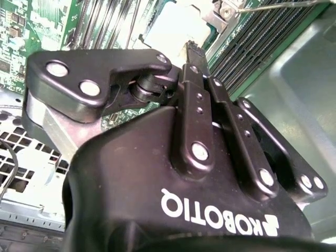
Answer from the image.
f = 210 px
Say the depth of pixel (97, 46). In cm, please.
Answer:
18.4 cm
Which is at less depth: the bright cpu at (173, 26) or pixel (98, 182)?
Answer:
pixel (98, 182)
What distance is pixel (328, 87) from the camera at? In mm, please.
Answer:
145 mm
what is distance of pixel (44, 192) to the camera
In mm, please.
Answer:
204 mm
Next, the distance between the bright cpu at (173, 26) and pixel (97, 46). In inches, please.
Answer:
2.7 in
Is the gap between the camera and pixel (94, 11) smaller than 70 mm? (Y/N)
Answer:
N
